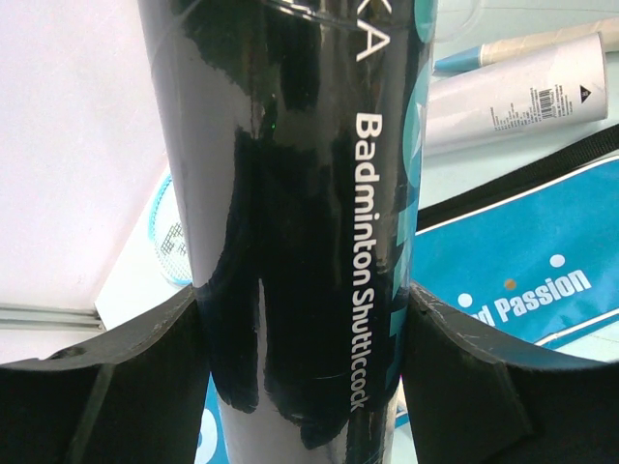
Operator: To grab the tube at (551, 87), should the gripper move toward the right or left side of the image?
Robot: Right
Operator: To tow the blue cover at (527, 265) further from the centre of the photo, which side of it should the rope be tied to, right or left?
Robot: Right
